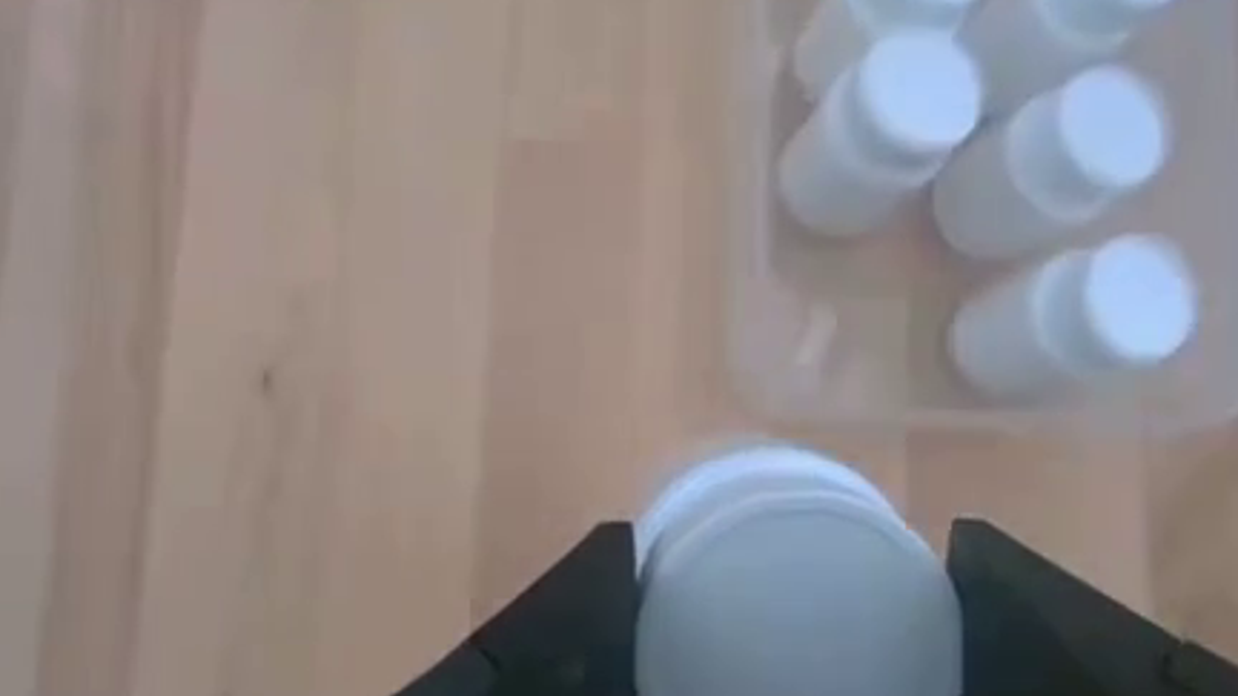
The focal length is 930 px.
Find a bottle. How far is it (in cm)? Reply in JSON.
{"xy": [1041, 173], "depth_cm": 26.6}
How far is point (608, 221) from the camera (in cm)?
30.2
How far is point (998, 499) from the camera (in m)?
0.317
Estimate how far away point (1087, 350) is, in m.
0.256
